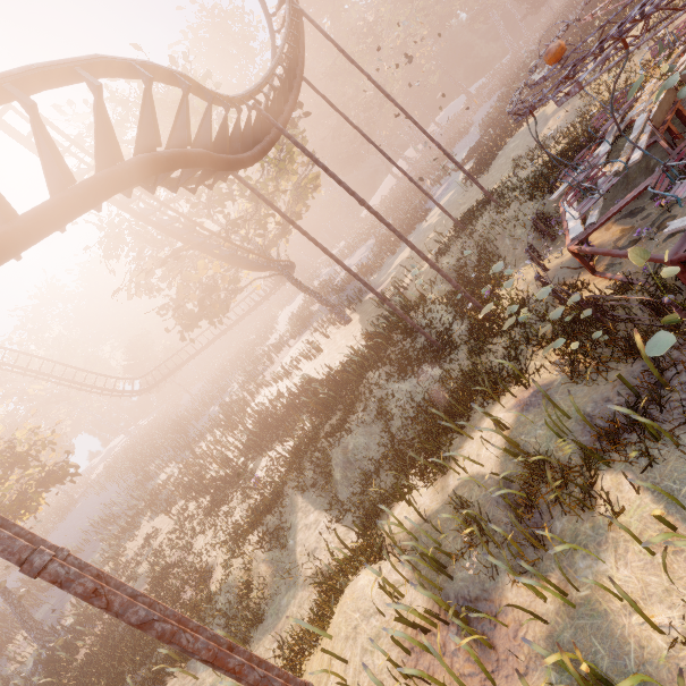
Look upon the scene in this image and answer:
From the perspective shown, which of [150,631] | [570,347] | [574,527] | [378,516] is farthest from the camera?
[378,516]

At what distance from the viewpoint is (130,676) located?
1237 cm

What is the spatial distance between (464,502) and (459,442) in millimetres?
1732

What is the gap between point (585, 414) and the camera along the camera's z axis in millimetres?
6631

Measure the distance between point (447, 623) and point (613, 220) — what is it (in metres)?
11.2

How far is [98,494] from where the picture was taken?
3851 centimetres

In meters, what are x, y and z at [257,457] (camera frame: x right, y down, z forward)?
(-4.68, 6.35, 20.01)

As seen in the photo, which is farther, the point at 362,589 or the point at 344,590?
the point at 344,590

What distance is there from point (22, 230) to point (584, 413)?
9234mm

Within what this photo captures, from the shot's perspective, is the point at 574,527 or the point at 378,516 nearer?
the point at 574,527

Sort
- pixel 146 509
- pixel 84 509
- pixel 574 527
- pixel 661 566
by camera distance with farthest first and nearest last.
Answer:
pixel 84 509, pixel 146 509, pixel 574 527, pixel 661 566

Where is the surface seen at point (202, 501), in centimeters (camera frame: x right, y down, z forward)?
(-747, 848, 1930)

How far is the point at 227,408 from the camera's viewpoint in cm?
3045

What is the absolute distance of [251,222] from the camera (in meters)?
29.0

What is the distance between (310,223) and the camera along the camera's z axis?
218 ft

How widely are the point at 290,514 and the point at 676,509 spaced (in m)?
11.4

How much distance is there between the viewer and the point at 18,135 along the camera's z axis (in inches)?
519

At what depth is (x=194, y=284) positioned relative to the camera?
25.1 m

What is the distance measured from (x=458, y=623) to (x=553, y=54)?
12426mm

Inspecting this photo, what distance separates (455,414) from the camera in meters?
10.3

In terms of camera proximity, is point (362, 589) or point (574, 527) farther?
point (362, 589)

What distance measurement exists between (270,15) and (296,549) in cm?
2189

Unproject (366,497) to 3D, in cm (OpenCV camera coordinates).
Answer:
(78, 501, 1167)
